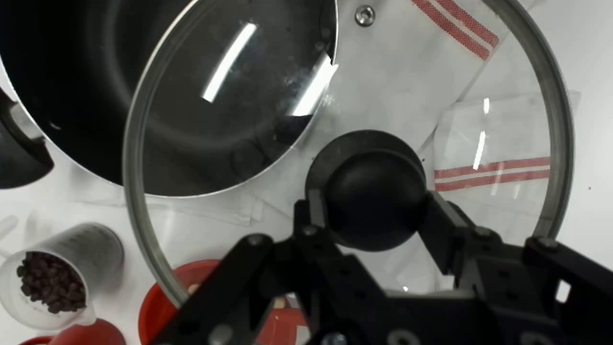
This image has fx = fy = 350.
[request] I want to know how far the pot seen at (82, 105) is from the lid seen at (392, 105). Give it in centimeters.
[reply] Around 28.8 centimeters.
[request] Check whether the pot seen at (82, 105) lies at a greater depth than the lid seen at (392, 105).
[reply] No.
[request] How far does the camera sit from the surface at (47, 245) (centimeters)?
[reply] Around 32.2 centimeters.
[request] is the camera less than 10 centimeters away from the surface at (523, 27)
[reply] No.
